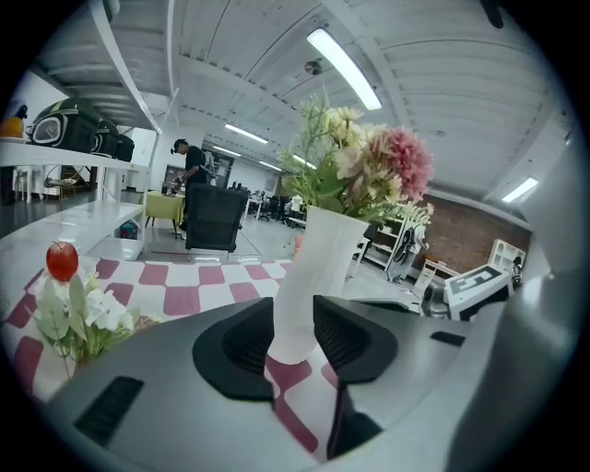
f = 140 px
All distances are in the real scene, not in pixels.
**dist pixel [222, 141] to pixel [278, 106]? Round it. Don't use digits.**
three hundred thirty-six centimetres

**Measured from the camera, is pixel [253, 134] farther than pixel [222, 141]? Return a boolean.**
false

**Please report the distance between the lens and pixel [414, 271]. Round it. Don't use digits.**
three hundred thirteen centimetres

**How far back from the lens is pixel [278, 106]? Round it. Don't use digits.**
two hundred twelve centimetres

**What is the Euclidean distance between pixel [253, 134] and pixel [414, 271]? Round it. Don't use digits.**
five hundred seventy-six centimetres

